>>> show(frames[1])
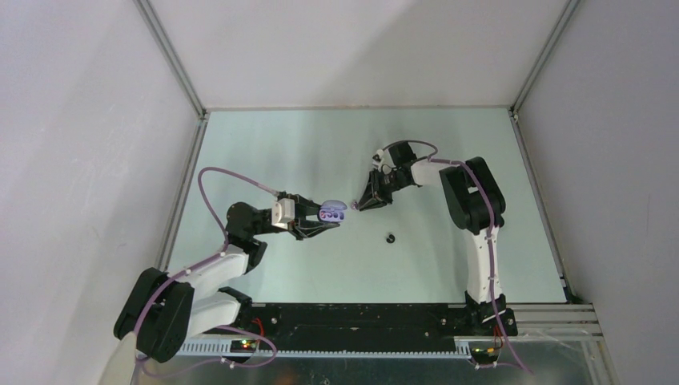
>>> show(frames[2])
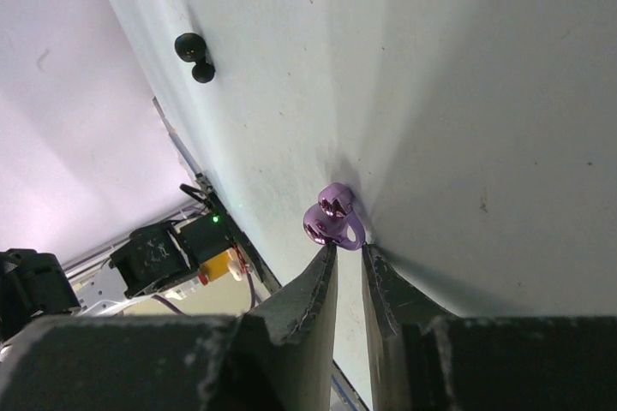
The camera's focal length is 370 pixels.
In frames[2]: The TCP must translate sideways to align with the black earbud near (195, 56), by 9 centimetres to the left.
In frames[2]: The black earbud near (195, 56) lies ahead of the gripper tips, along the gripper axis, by 11 centimetres.
